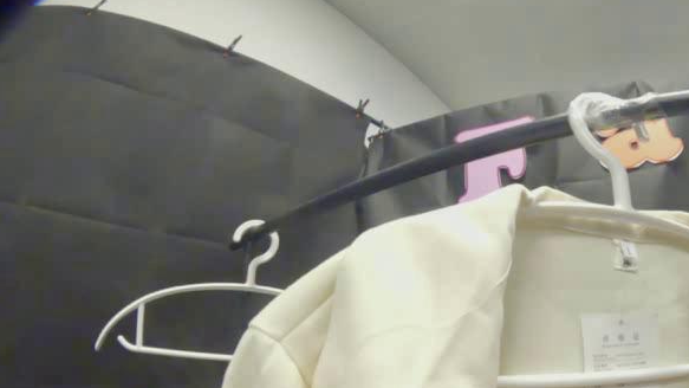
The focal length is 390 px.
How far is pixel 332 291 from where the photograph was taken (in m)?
0.17

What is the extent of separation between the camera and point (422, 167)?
314mm

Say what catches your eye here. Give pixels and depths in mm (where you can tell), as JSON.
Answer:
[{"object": "empty white hanger", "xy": [187, 311]}, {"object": "cream shirt", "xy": [421, 375], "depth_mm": 114}]

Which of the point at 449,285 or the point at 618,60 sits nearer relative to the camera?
the point at 449,285

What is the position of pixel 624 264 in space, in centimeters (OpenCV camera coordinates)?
(16.6, 4.1, 17.7)

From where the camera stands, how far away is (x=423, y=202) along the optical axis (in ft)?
3.96

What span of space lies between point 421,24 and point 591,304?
237.6cm

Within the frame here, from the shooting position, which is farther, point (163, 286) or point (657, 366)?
point (163, 286)

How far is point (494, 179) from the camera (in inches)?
42.56

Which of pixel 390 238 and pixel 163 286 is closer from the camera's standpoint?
pixel 390 238

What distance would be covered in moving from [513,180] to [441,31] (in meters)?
1.60

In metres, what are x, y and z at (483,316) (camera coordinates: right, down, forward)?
(0.052, 0.052, 0.129)

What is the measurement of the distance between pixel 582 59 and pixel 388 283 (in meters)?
2.55

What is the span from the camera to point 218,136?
1.14 meters

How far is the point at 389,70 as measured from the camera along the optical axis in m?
2.20

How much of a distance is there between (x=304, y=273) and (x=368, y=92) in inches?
47.70

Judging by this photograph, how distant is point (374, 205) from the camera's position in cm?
132.7

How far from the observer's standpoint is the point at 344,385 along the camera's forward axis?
0.13 m
